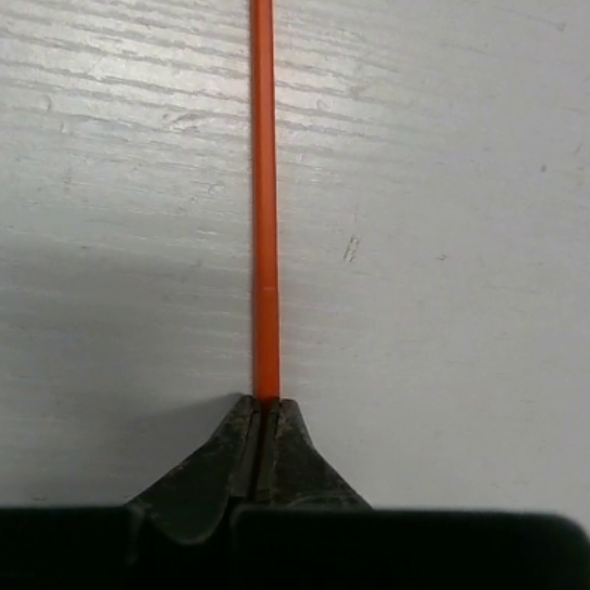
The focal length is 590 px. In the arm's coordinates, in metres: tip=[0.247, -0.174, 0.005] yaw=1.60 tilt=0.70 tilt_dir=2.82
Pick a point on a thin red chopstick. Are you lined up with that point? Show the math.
Thin red chopstick: at (265, 192)
Where the gripper would land if lowered vertically: (267, 410)
Error right in the picture ≈ 0.000 m
Error up in the picture ≈ 0.054 m
Picture right, in the arm's axes = (cos(yaw), sin(yaw)) = (cos(1.60), sin(1.60)) = (-0.029, 1.000)
Picture up, in the arm's axes = (-sin(yaw), cos(yaw)) = (-1.000, -0.029)
Move = error right * picture right + error up * picture up = 0.000 * (-0.029, 1.000) + 0.054 * (-1.000, -0.029) = (-0.054, -0.002) m
Goal = tip + move = (0.247, -0.174) + (-0.054, -0.002) = (0.193, -0.176) m
Length of the move = sqrt((-0.054)^2 + (-0.002)^2) = 0.054 m
Lined up (within 0.02 m)? 0.054 >= 0.02, so no
